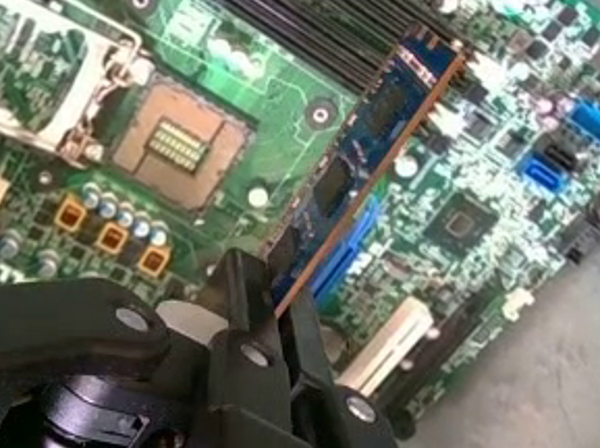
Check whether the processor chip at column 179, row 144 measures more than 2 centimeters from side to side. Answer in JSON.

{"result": true}

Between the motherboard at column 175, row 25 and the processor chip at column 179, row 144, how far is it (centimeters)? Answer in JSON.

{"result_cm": 4}

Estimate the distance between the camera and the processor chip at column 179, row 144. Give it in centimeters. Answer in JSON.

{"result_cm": 31}

